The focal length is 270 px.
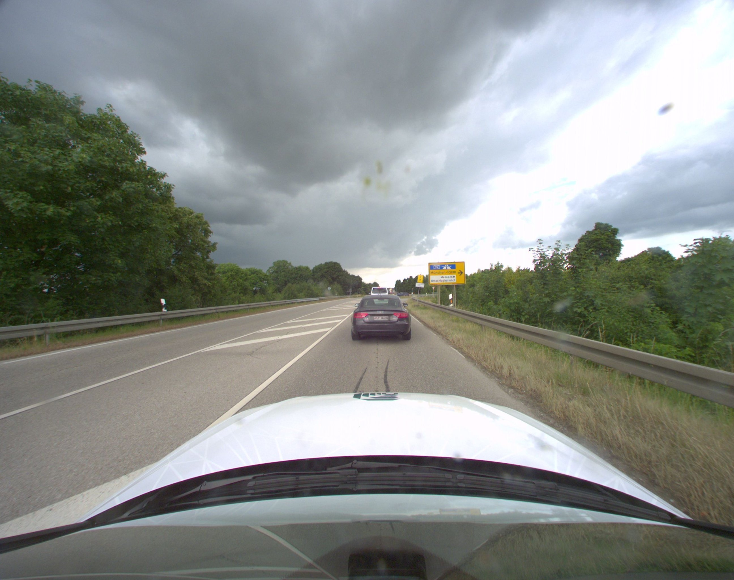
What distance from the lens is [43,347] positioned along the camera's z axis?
294 inches

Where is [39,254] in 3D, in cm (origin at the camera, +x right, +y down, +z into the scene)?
(-1218, -123, 1007)

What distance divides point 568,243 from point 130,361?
457 inches

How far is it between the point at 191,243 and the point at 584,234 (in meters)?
33.9

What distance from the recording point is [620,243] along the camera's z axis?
75.2 ft

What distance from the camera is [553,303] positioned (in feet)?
25.3

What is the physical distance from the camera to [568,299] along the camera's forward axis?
720cm

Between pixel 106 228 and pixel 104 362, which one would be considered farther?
pixel 106 228

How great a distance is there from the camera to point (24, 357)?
6.73 meters

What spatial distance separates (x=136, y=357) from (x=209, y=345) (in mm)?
1652

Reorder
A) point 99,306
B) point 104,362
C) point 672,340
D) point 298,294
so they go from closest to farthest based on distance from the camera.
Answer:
point 672,340 → point 104,362 → point 99,306 → point 298,294

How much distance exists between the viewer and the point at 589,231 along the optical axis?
24.9 meters

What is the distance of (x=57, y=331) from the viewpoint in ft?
25.9

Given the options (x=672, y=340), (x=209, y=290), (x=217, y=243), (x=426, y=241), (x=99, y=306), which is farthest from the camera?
(x=217, y=243)

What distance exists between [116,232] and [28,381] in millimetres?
9990

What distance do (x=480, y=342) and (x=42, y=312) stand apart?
13934 mm

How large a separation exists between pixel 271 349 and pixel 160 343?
150 inches

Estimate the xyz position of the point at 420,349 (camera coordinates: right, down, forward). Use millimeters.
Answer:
(1223, 1540, 6967)

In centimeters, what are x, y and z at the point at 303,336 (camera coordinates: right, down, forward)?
(-232, 161, 925)

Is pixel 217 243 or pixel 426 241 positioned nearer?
pixel 426 241

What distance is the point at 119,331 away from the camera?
10.1 m

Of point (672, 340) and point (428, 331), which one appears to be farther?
point (428, 331)

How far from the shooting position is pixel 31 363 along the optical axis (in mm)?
6182
